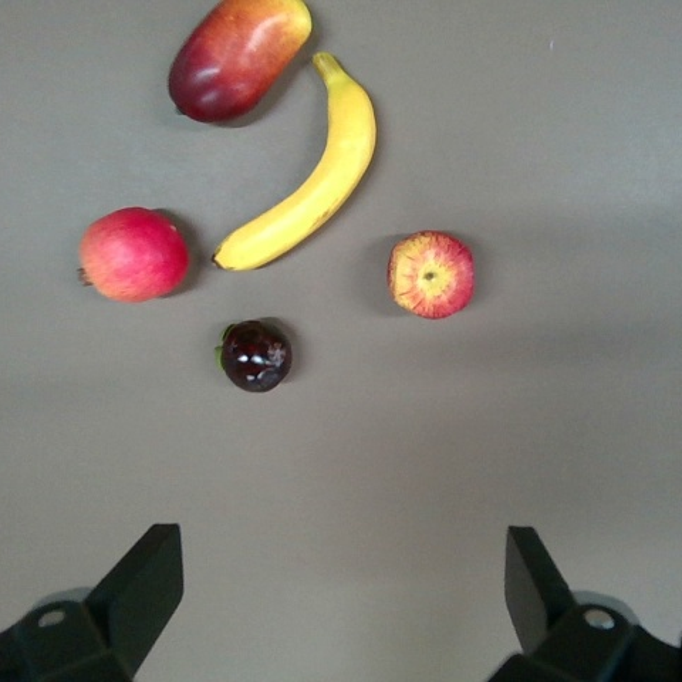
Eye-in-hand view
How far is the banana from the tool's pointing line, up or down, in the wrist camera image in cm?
Around 13.0 cm up, I think.

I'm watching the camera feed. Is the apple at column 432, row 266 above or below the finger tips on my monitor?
In the picture, the apple at column 432, row 266 is above the finger tips.

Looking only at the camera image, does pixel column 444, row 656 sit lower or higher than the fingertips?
In the camera image, pixel column 444, row 656 appears lower than the fingertips.

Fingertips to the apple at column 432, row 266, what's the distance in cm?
That's about 29.2 cm.

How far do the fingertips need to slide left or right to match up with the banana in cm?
About 7.1 cm to the left.

